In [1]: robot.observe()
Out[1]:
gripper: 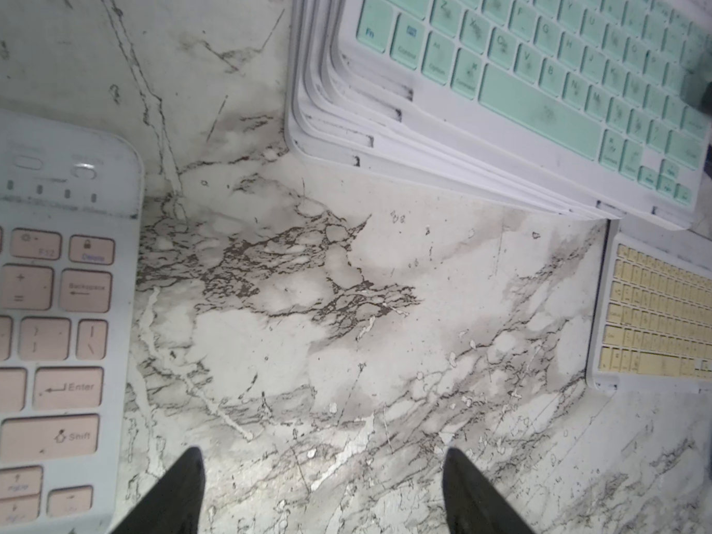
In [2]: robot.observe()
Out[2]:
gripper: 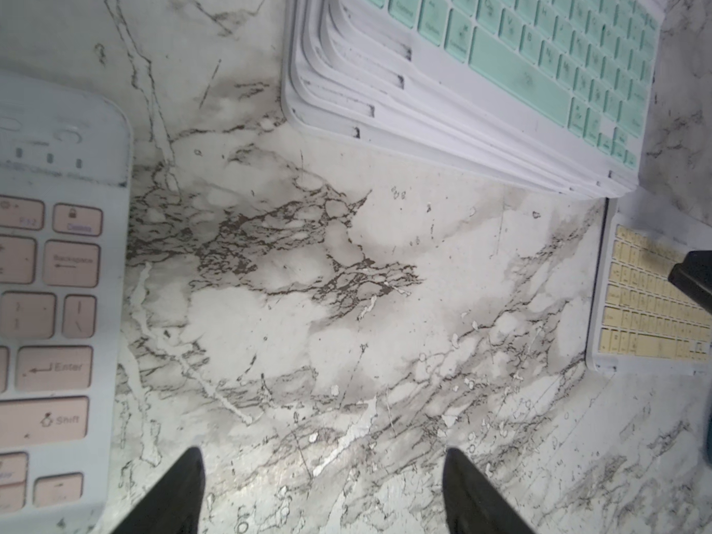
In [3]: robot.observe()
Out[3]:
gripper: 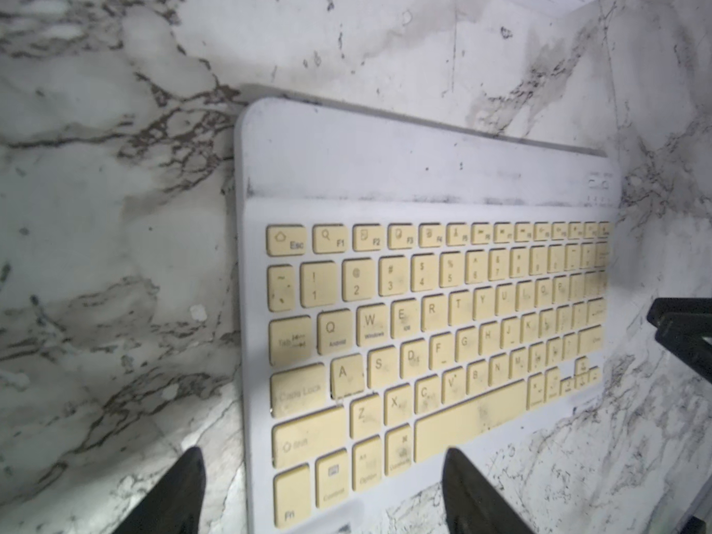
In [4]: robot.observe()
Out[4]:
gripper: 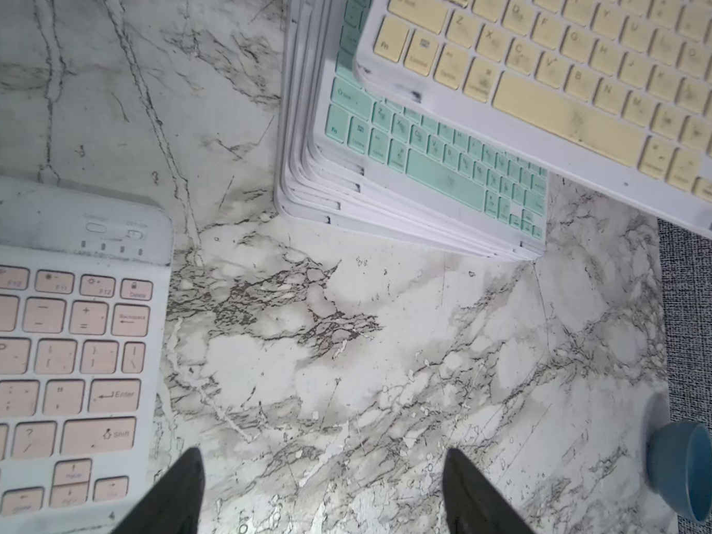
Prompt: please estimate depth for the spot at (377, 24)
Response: 16.8 cm

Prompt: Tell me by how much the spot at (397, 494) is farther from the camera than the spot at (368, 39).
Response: 9.3 cm

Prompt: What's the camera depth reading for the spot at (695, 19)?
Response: 19.8 cm

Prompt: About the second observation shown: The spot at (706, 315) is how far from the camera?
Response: 44.0 cm

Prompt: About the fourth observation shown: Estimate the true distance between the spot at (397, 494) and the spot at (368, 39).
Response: 27.5 cm

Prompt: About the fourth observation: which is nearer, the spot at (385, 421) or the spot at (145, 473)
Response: the spot at (145, 473)

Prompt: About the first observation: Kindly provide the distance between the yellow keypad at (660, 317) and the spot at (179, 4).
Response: 45.0 cm

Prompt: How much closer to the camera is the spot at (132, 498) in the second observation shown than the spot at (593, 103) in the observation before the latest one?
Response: 9.9 cm

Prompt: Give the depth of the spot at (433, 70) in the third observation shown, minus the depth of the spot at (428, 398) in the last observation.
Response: -13.9 cm

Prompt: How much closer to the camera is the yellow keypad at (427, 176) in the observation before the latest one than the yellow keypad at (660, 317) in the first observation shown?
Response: 21.9 cm

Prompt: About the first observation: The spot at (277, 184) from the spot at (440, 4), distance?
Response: 9.8 cm

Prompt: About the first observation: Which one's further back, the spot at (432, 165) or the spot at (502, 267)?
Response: the spot at (502, 267)

